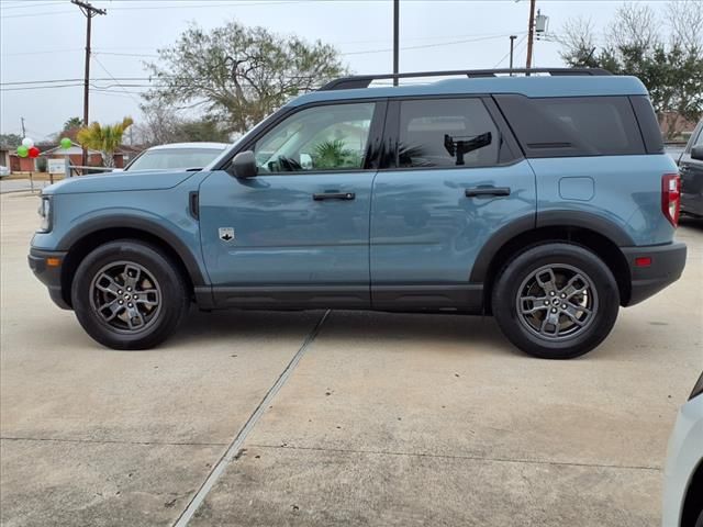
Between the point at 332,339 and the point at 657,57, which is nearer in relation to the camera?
the point at 332,339

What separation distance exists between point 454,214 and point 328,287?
3.37ft

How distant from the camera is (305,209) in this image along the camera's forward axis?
14.8ft

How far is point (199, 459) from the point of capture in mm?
3143

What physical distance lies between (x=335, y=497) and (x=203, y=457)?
2.51 feet

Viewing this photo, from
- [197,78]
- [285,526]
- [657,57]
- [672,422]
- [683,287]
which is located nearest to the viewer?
[285,526]

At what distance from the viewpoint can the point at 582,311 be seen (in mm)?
4387

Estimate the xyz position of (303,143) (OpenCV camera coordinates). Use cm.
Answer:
(-35, -87, 463)

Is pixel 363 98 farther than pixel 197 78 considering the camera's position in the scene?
No

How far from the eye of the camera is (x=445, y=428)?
3.39 metres

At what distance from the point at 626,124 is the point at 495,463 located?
8.45 feet

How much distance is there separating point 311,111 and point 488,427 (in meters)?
2.53

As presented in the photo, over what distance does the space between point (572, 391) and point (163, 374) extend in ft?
8.67

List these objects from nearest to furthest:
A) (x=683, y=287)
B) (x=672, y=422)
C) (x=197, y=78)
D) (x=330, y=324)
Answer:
(x=672, y=422)
(x=330, y=324)
(x=683, y=287)
(x=197, y=78)

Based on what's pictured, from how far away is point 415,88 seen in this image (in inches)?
179

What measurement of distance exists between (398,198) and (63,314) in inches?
140

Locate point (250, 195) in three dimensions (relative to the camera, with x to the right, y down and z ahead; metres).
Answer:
(-0.71, -0.48, 4.54)

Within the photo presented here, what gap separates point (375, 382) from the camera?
4.06 m

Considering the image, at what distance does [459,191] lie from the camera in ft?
14.3

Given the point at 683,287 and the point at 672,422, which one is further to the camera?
the point at 683,287

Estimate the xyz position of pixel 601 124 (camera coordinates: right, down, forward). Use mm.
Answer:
(1700, -945, 4355)

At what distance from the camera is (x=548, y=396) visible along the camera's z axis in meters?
3.81

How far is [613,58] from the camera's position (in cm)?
2661
